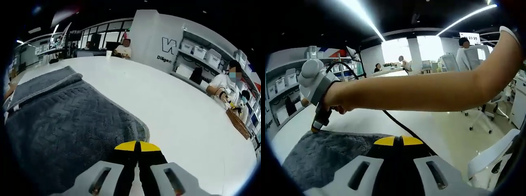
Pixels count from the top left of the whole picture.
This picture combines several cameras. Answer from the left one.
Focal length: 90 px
Of the towel at (65, 134) and the tabletop at (171, 110), which is a longer way from the camera? tabletop
How much distance separates the camera from the surface at (118, 43) in m? 2.685
Could you check which is nearer to the camera, the surface at (142, 150) or the surface at (184, 115)? surface at (142, 150)
